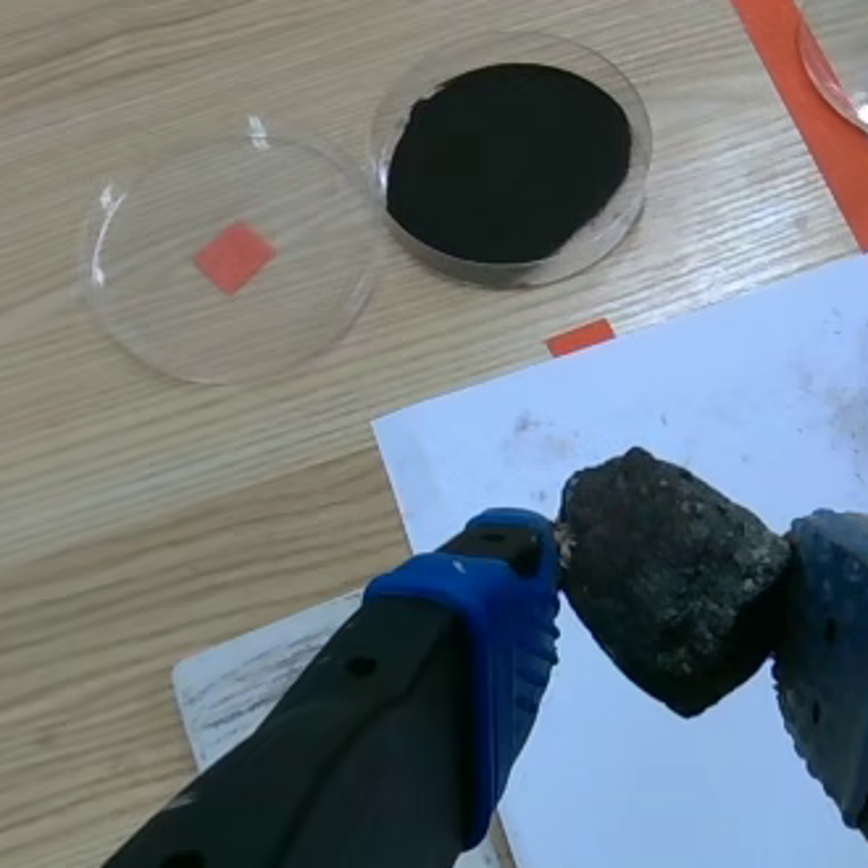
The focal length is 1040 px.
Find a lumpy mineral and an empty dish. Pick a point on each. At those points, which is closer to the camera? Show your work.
Lumpy mineral: pixel (664, 564), depth ≈ 13.9 cm
Empty dish: pixel (232, 256), depth ≈ 32.5 cm
Comparison: 13.9 < 32.5
Closer: lumpy mineral
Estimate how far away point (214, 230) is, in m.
0.329
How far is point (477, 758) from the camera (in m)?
0.124
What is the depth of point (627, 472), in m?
0.144
